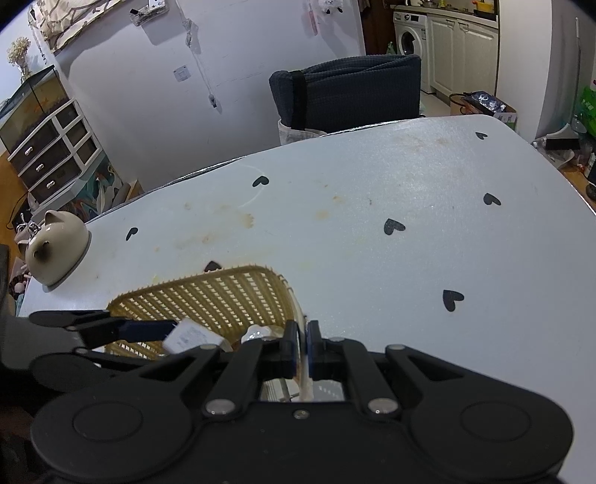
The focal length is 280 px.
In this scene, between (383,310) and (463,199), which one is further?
(463,199)

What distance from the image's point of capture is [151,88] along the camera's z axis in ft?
2.568

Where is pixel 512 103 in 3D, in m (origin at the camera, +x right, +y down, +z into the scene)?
(1.267, -0.944, 1.127)

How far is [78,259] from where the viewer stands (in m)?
0.430

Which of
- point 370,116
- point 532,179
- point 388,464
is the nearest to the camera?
point 388,464

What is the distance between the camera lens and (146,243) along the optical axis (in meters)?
0.403

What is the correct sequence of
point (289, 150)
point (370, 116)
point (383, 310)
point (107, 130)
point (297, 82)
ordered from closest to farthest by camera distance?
point (383, 310) < point (289, 150) < point (297, 82) < point (370, 116) < point (107, 130)

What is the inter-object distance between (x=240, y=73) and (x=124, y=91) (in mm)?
464

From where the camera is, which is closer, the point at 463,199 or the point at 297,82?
the point at 463,199

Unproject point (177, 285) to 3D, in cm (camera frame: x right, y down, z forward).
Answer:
(-10.5, 2.2, 21.3)

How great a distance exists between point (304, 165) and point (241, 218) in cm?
13.8

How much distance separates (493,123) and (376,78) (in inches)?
11.03

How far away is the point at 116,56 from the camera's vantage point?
63.0cm

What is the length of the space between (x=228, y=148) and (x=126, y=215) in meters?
0.684

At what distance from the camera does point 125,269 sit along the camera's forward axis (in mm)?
379

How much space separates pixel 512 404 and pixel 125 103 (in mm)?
1233

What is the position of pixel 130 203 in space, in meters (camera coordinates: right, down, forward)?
(-0.369, -0.118, 0.499)

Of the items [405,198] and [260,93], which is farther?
[260,93]

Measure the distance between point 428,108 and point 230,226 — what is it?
219.5 centimetres

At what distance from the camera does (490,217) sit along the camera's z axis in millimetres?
298

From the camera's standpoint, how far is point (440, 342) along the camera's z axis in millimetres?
229

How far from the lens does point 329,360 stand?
3.49 inches

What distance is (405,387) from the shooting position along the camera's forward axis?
0.218 ft
